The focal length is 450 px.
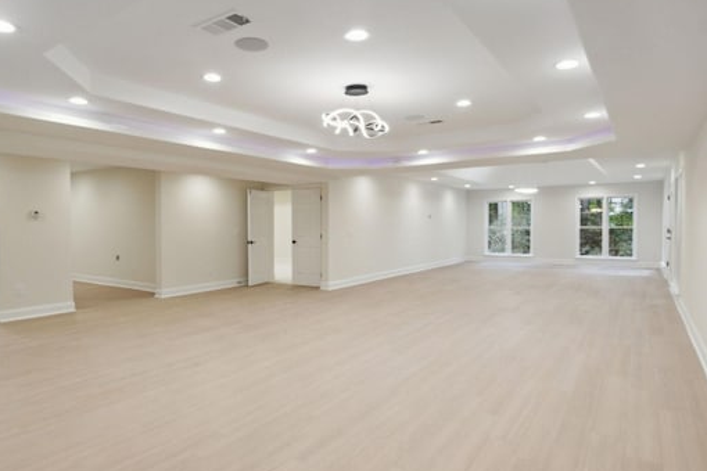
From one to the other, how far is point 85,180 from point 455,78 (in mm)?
8534

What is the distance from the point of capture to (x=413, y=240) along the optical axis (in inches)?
482

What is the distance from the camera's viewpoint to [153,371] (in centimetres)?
392

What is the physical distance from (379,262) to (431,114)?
5408 mm

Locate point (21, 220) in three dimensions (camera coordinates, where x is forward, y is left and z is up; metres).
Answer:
(6.00, 4.70, 0.21)

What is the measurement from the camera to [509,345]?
502 centimetres

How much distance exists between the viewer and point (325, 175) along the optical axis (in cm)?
899

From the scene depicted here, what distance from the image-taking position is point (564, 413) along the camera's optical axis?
327 cm

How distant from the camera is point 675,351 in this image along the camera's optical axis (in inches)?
193

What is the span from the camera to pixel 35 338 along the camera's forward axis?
4949 millimetres

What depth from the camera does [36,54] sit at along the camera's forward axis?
3.02 metres

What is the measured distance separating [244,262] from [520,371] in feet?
22.3

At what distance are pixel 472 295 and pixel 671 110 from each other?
471cm

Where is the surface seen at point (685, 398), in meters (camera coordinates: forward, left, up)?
(3.63, -2.52, -1.24)

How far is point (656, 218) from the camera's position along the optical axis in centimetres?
1322

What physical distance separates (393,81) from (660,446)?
3.52 meters

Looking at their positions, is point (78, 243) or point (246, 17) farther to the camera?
point (78, 243)

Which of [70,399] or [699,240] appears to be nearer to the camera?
[70,399]

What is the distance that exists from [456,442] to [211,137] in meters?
4.84

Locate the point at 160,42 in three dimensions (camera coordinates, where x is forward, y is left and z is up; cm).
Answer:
(332, 149, 148)

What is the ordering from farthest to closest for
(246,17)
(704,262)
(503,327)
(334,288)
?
1. (334,288)
2. (503,327)
3. (704,262)
4. (246,17)

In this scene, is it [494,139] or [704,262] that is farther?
[494,139]

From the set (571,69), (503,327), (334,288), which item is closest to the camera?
(571,69)
